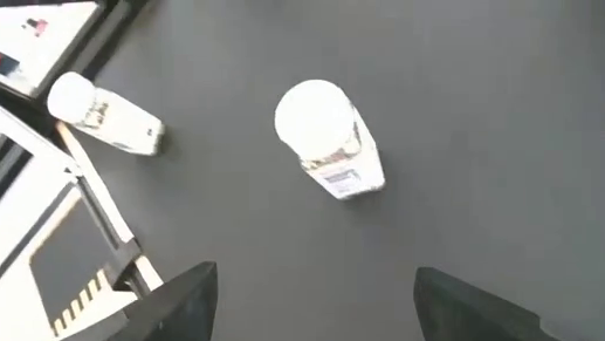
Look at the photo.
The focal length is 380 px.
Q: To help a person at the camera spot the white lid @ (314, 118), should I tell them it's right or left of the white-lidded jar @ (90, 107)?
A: right
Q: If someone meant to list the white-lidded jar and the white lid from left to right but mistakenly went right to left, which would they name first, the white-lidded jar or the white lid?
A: the white lid
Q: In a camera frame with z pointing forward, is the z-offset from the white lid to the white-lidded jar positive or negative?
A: positive
